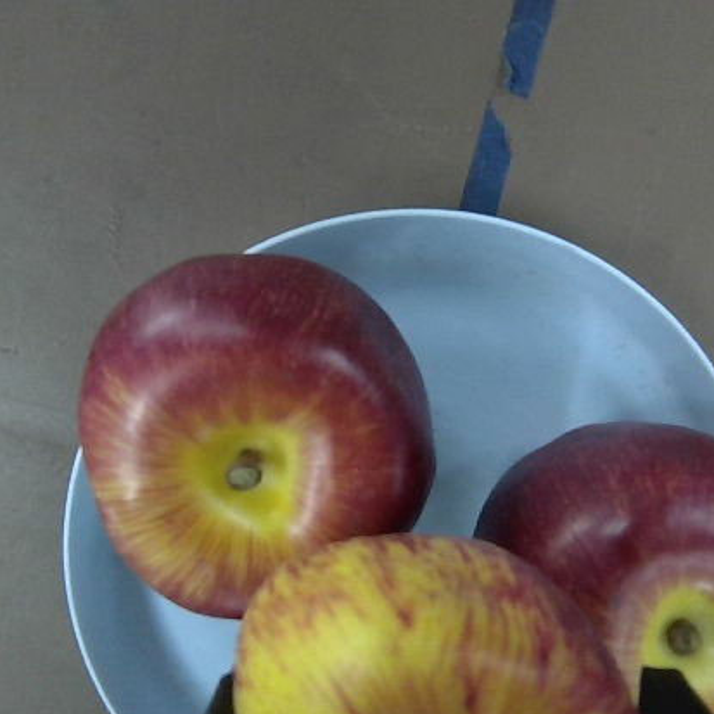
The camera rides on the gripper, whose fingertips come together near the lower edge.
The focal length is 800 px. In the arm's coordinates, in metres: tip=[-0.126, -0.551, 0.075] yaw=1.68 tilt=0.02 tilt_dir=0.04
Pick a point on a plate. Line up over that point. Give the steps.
Plate: at (536, 344)
Where the gripper would land: (432, 592)
Offset right in the picture ~ 0.027 m
Offset up in the picture ~ 0.071 m
Picture right, in the arm's axes = (cos(yaw), sin(yaw)) = (cos(1.68), sin(1.68)) = (-0.109, 0.994)
Picture up, in the arm's axes = (-sin(yaw), cos(yaw)) = (-0.994, -0.109)
Move = offset right * picture right + offset up * picture up = 0.027 * (-0.109, 0.994) + 0.071 * (-0.994, -0.109) = (-0.074, 0.019) m
Goal = tip + move = (-0.126, -0.551) + (-0.074, 0.019) = (-0.200, -0.532) m
Distance to move = sqrt((-0.074)**2 + 0.019**2) = 0.076 m
Lined up before moving (within 0.02 m)? 0.076 >= 0.02, so no
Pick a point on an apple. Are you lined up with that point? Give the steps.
Apple: at (256, 419)
Where the gripper would land: (432, 592)
Offset right in the picture ~ -0.036 m
Offset up in the picture ~ 0.059 m
Picture right, in the arm's axes = (cos(yaw), sin(yaw)) = (cos(1.68), sin(1.68)) = (-0.109, 0.994)
Picture up, in the arm's axes = (-sin(yaw), cos(yaw)) = (-0.994, -0.109)
Move = offset right * picture right + offset up * picture up = -0.036 * (-0.109, 0.994) + 0.059 * (-0.994, -0.109) = (-0.055, -0.042) m
Goal = tip + move = (-0.126, -0.551) + (-0.055, -0.042) = (-0.181, -0.593) m
Distance to move = sqrt((-0.055)**2 + (-0.042)**2) = 0.069 m
Lined up (within 0.02 m)? 0.069 >= 0.02, so no
